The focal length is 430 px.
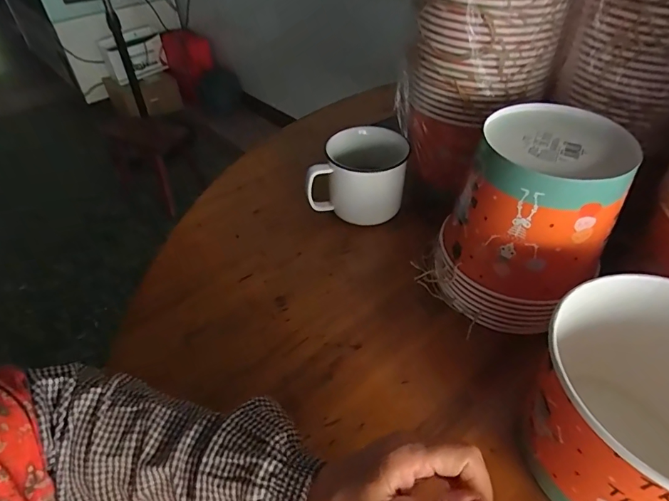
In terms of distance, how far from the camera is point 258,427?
0.303 meters

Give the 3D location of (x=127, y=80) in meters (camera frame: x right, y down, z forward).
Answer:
(-1.097, -0.903, 2.252)

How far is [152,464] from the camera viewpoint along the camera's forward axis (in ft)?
0.953

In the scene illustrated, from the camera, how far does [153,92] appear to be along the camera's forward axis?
235.6cm

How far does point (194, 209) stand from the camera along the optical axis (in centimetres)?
59.7

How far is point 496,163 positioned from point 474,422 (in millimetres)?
230

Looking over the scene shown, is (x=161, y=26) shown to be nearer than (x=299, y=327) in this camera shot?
No

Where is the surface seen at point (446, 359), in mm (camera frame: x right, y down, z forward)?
(111, 108, 423)

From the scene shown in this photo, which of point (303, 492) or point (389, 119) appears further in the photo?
point (389, 119)

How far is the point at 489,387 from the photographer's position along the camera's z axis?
398 mm

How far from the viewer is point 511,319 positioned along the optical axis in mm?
430

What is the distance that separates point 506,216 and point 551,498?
0.228 metres

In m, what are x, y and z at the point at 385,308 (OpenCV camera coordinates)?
(0.057, 0.065, 0.474)

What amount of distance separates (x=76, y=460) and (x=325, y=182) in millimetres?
377

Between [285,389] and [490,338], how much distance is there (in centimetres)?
21.2

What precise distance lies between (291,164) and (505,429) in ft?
1.502

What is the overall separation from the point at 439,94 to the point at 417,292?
227mm

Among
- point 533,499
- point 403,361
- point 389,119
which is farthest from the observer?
point 389,119

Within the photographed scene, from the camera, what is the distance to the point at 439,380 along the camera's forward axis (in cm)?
41.0

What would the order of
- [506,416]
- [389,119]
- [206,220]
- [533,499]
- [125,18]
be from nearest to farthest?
[533,499]
[506,416]
[206,220]
[389,119]
[125,18]

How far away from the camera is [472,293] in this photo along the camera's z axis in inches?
17.32

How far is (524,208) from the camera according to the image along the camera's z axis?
35.9cm

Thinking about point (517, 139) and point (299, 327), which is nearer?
point (517, 139)
